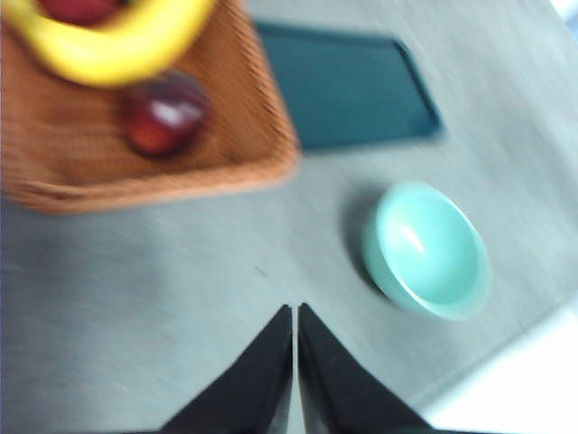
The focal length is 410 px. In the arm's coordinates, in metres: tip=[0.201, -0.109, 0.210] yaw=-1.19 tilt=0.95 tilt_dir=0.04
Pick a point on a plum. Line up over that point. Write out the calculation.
Plum: pixel (164, 112)
Where the gripper would land: (177, 391)
Error right in the image ≈ -0.044 m
Error up in the image ≈ 0.166 m
Image right, in the arm's axes = (cos(yaw), sin(yaw)) = (cos(-1.19), sin(-1.19)) = (0.372, -0.928)
Image up, in the arm's axes = (-sin(yaw), cos(yaw)) = (0.928, 0.372)
Move = error right × image right + error up × image up = -0.044 × (0.372, -0.928) + 0.166 × (0.928, 0.372) = (0.138, 0.103) m
New position = tip + move = (0.201, -0.109) + (0.138, 0.103) = (0.339, -0.006) m
Length of the move = √(0.138² + 0.103²) = 0.172 m
Lined up to begin with (within 0.02 m)? 0.172 ≥ 0.02, so no
